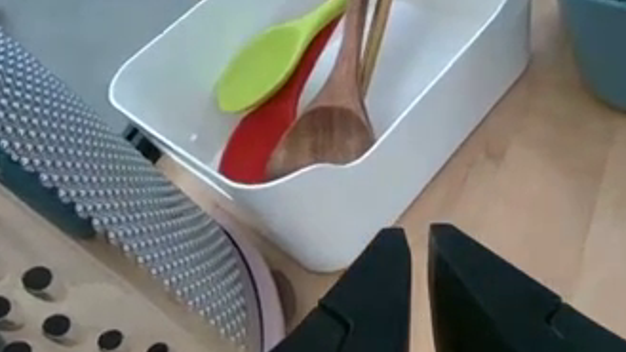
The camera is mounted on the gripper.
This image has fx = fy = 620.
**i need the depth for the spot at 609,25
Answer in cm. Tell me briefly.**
The camera sees the spot at 609,25 at a depth of 23.7 centimetres.

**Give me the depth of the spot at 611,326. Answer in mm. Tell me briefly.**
From the viewpoint of this photo, the spot at 611,326 is 232 millimetres away.

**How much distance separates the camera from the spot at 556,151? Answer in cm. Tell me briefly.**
Seen from the camera, the spot at 556,151 lies at a depth of 28.9 centimetres.

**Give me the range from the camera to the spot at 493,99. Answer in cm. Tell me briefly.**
The distance from the camera to the spot at 493,99 is 31.3 centimetres.

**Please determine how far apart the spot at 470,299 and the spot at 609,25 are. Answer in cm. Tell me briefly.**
The distance from the spot at 470,299 to the spot at 609,25 is 20.3 centimetres.

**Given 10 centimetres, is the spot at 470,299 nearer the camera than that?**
Yes

